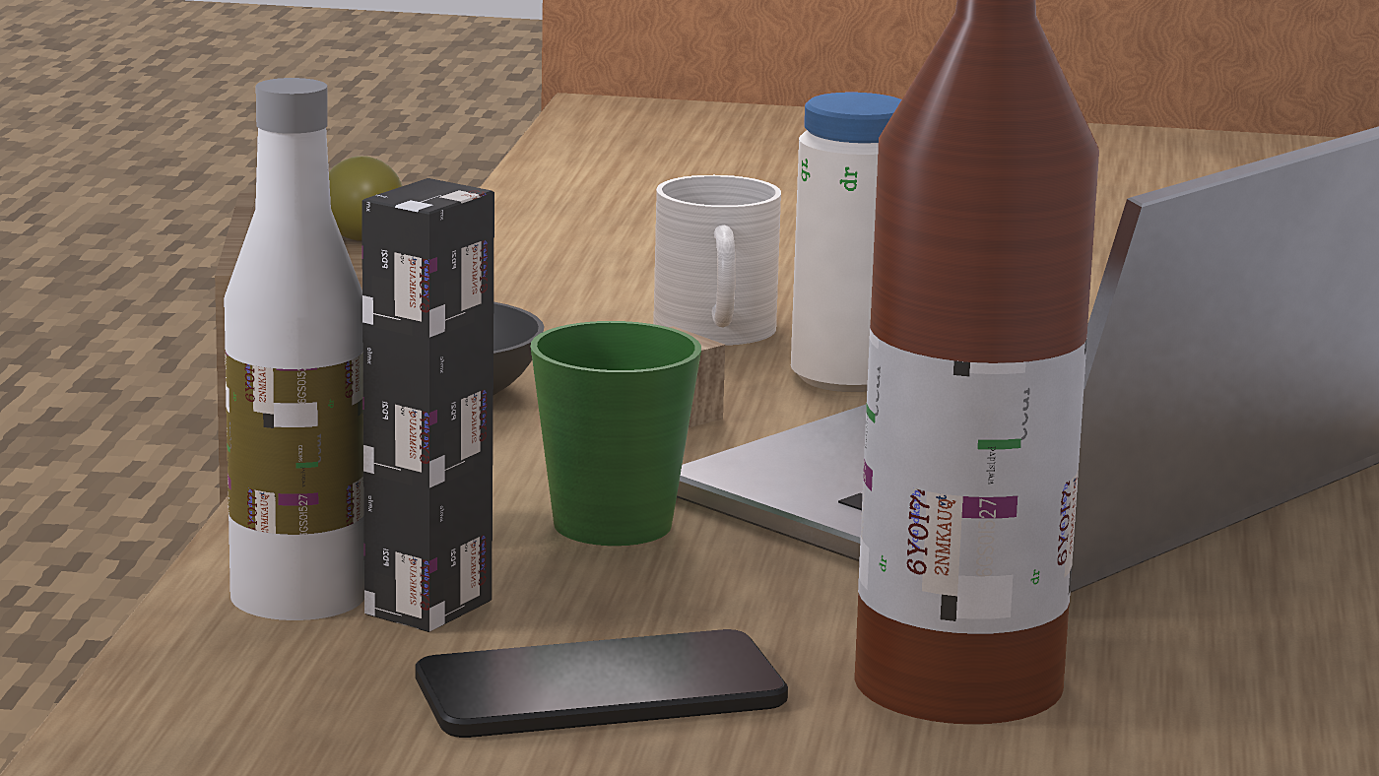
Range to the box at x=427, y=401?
Estimated at 4.5 ft.
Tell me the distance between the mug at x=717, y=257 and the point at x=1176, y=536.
About 1.2 ft apart.
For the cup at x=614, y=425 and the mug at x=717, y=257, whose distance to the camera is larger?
The mug lies farther out.
